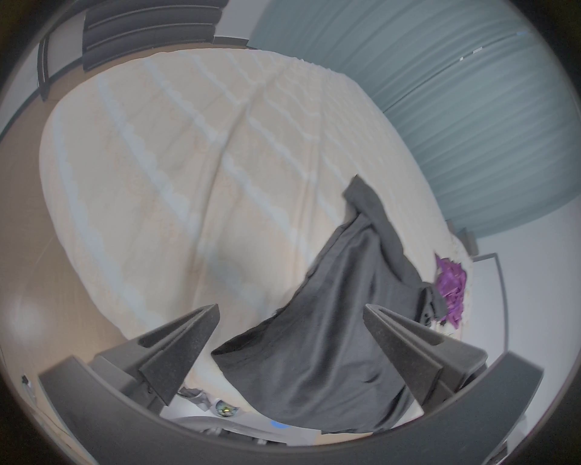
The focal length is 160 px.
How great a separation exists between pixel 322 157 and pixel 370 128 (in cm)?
41.1

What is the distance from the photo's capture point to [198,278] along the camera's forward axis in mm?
109

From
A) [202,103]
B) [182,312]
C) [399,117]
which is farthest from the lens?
[399,117]

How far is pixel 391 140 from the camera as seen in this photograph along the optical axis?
1.961 feet

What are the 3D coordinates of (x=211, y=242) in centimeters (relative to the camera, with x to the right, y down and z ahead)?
(-6.4, 0.9, 12.0)

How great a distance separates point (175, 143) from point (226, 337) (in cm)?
18.3

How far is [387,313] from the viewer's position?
71mm

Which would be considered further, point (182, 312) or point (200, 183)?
point (200, 183)

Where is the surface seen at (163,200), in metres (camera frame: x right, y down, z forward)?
(-0.104, -0.026, 0.107)

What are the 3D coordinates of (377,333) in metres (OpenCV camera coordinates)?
(0.048, 0.056, 0.070)

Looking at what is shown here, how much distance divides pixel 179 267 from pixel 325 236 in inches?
6.03

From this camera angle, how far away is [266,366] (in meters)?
0.107

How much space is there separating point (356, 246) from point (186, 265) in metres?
0.187

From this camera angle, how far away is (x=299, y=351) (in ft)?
0.398

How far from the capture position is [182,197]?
0.116 m

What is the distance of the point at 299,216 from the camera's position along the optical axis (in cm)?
17.4

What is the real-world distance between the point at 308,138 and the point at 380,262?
0.223 meters

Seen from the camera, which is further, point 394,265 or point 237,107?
point 394,265

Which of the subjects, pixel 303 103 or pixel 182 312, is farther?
pixel 303 103

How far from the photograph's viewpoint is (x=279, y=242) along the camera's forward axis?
0.506 ft

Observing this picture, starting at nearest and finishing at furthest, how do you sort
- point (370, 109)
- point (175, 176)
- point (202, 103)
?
point (175, 176)
point (202, 103)
point (370, 109)

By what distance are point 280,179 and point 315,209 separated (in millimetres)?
56

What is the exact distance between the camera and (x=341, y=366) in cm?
13.9
